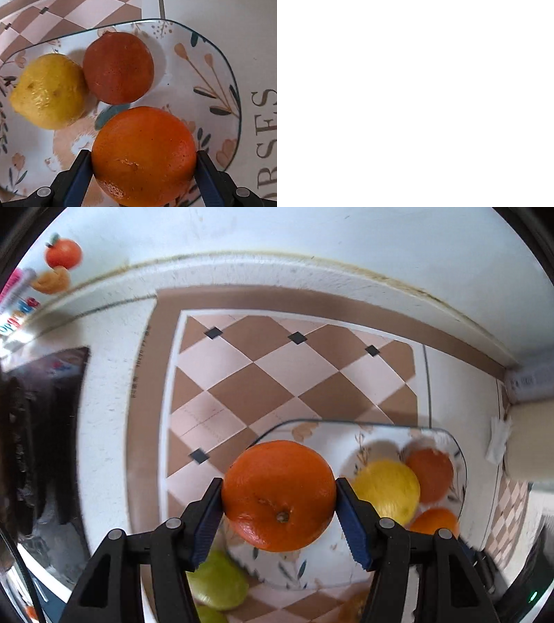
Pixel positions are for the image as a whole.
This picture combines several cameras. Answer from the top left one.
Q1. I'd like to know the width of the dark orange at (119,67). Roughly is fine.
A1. around 5 cm

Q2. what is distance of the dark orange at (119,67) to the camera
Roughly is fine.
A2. around 12 cm

